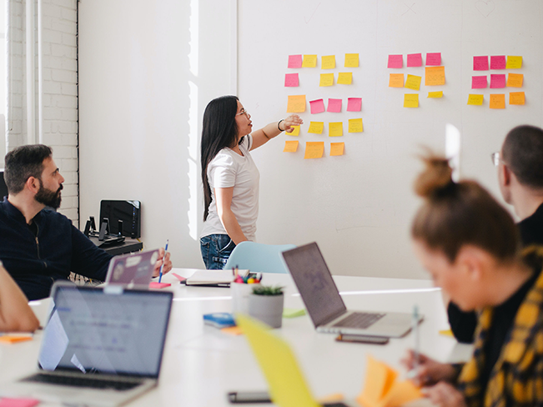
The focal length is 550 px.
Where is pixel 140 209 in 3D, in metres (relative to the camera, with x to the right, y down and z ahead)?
(-0.96, 0.05, 4.04)

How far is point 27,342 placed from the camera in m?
1.52

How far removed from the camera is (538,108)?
3204mm

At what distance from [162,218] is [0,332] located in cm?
239

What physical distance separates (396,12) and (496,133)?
927 millimetres

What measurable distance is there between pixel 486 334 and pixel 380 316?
0.73 metres

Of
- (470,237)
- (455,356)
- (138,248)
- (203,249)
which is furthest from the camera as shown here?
(138,248)

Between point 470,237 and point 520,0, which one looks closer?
point 470,237

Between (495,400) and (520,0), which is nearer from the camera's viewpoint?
(495,400)

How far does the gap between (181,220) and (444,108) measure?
6.24 ft

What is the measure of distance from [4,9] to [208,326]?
9.99 feet

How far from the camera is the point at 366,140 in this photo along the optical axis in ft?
11.4

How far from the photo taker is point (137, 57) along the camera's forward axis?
399cm

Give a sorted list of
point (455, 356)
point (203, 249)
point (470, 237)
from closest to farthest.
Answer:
point (470, 237) → point (455, 356) → point (203, 249)

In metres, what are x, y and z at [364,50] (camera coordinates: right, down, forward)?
(0.57, -0.94, 3.44)

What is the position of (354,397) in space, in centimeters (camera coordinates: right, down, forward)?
(17, 40, 115)

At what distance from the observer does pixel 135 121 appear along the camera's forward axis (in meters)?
4.03

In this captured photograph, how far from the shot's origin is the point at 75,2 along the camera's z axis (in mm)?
4086

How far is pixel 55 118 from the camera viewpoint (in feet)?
13.0

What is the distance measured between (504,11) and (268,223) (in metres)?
1.88

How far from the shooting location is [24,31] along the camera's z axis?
12.5 feet

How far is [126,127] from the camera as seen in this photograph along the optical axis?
4.06m

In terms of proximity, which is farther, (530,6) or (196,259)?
(196,259)
